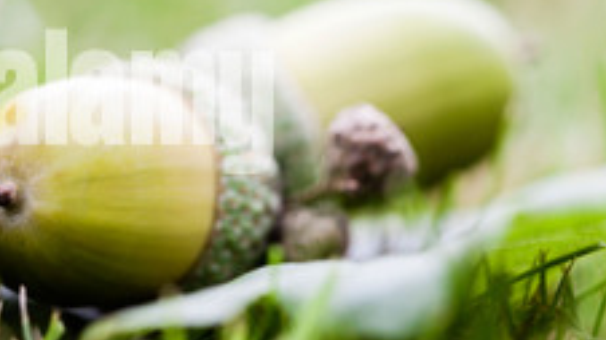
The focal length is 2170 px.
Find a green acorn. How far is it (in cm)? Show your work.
Pixel: (384, 70)
Edge pixels: (186, 49), (513, 78)
Apparent span = sqrt((513 - 186)^2 + (78 - 49)^2) = 328 px
True span: about 3.0 cm
Distance from the camera = focal length * true span / apparent span = 2170 * 3.0 / 328 = 19.8 cm
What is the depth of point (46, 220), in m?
0.16
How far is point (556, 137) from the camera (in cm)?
23.0
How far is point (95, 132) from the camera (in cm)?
16.5
